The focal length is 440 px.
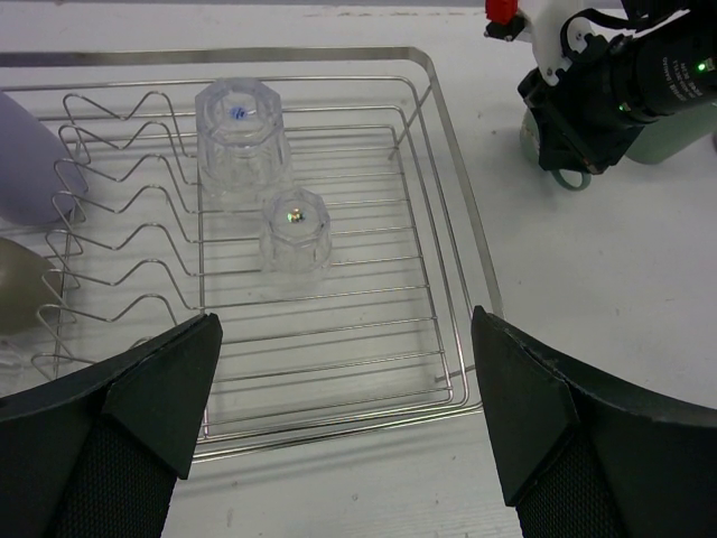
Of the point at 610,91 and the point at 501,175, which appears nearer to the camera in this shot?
the point at 610,91

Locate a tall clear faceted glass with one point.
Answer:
[241, 135]

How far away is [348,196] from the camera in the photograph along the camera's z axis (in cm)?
43.9

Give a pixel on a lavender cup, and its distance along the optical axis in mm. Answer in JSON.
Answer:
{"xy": [28, 157], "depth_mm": 313}

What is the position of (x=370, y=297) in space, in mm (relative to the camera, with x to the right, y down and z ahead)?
(4, 23, 401)

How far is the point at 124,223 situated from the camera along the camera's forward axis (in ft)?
1.312

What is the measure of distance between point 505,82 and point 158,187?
1.354ft

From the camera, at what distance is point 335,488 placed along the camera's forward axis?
338mm

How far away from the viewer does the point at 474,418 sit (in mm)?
370

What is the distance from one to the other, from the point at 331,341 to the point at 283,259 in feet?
0.296

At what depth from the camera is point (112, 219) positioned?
400 millimetres

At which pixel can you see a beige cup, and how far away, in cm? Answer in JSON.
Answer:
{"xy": [22, 297], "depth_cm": 30.4}

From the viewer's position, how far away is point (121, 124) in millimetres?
439

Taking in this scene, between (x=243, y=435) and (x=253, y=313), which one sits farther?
(x=253, y=313)

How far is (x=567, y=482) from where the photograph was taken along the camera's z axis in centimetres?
8.0

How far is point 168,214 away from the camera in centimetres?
40.8

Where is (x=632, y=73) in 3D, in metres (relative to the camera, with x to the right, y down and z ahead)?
(0.175, -0.130, 0.283)

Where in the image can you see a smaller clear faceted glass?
(296,230)

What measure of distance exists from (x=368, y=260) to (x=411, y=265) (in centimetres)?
4.2

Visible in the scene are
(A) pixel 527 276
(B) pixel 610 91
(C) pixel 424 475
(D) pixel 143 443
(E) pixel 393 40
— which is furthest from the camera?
(E) pixel 393 40

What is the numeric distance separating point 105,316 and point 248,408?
14.5 cm

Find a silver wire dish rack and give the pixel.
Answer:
(336, 291)
